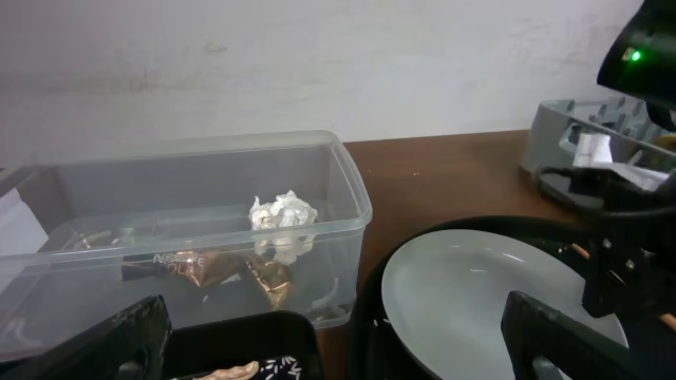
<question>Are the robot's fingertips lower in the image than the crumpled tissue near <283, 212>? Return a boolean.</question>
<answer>True.</answer>
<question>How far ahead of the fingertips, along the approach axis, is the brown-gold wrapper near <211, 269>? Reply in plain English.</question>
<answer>12.5 cm from the fingertips.</answer>
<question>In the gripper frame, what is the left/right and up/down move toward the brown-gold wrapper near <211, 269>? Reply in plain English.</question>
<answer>To line the gripper up with the brown-gold wrapper near <211, 269> in its own frame, it should move 9.1 cm left and 8.7 cm down.</answer>
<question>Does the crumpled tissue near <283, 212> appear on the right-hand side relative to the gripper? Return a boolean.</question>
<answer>false</answer>
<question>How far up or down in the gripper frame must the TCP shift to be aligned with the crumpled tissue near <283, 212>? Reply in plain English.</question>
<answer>In the gripper frame, the vertical correction needed to align with the crumpled tissue near <283, 212> is 11.1 cm down.</answer>
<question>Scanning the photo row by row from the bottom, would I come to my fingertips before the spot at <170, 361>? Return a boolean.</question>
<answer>False.</answer>
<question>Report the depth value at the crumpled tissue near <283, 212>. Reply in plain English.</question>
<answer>The crumpled tissue near <283, 212> sits about 36.8 cm away.</answer>
